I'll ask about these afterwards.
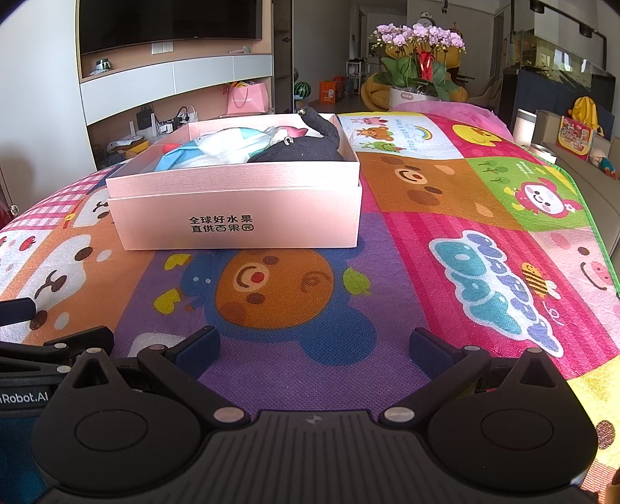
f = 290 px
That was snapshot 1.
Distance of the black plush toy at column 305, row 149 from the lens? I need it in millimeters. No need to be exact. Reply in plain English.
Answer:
The scene depth at the black plush toy at column 305, row 149 is 199 mm.
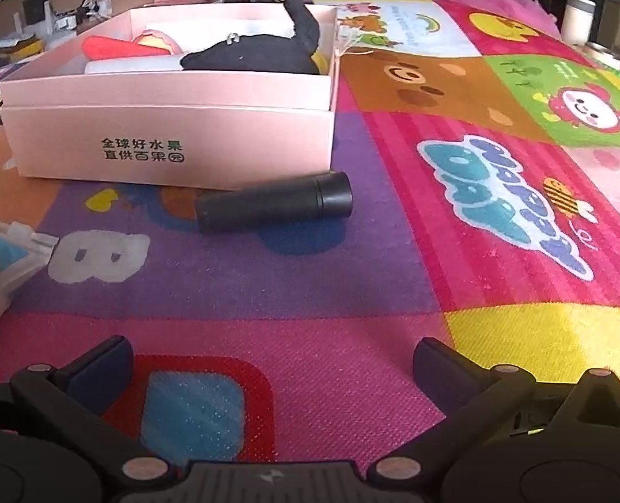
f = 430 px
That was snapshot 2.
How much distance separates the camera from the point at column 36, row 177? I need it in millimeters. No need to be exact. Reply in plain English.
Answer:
The point at column 36, row 177 appears at a camera distance of 228 mm.
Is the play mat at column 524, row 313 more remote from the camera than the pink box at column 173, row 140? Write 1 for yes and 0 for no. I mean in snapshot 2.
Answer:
0
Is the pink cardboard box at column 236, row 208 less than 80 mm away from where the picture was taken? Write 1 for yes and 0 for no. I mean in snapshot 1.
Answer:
0
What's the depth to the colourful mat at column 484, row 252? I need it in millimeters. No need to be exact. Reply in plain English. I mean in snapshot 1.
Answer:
The depth of the colourful mat at column 484, row 252 is 225 mm.
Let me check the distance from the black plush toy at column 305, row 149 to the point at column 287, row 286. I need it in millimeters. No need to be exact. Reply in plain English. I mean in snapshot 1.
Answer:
In the real scene, the black plush toy at column 305, row 149 and the point at column 287, row 286 are separated by 98 mm, point to point.
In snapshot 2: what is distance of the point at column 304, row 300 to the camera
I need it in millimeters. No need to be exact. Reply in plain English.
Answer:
Relative to the camera, the point at column 304, row 300 sits at a depth of 175 mm.
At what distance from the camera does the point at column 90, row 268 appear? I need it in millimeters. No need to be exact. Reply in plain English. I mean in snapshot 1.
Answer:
The depth of the point at column 90, row 268 is 197 mm.
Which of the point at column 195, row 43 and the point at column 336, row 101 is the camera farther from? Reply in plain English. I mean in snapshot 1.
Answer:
Between the point at column 195, row 43 and the point at column 336, row 101, the one lying at greater depth is the point at column 336, row 101.
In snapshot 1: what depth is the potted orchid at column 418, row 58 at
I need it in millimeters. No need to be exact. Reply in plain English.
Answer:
In camera coordinates, the potted orchid at column 418, row 58 has a depth of 920 mm.
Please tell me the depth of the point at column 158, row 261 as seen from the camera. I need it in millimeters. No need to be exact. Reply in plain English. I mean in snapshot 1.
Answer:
As far as I can tell, the point at column 158, row 261 is 205 mm from the camera.
